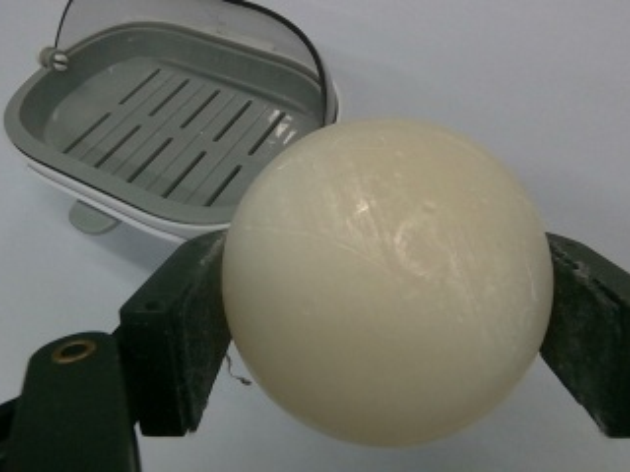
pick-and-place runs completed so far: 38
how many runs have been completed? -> 38 runs
What's the distance to the spot at 176,91 from the camera position in centimeters? -> 18.3 centimeters.
I wonder if the smooth cream-white ball at 386,282 is further away from the camera than the dish at 172,126. Yes or no? -> No.
How far does the spot at 538,85 lie from the point of view of this shot in centimeters? -> 18.4 centimeters.
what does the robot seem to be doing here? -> it looks like it's moving a ball it's gripping, maybe to put it in the open dish.
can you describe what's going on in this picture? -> a dark gripper is holding a smooth cream-coloured ball between its two fingers. behind it, a grey slotted dish with a clear lid flipped open sits on a plain pale surface.
Depth difference? the spot at 567,183 vs. the spot at 186,292. Report lengths in centimeters. -> 9.4 centimeters.
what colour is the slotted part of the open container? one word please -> grey
